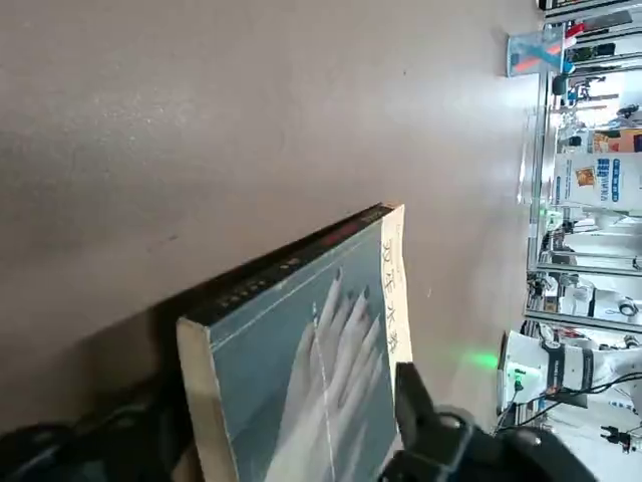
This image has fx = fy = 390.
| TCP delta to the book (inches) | left 0.2, up 0.3, forward 0.0 |
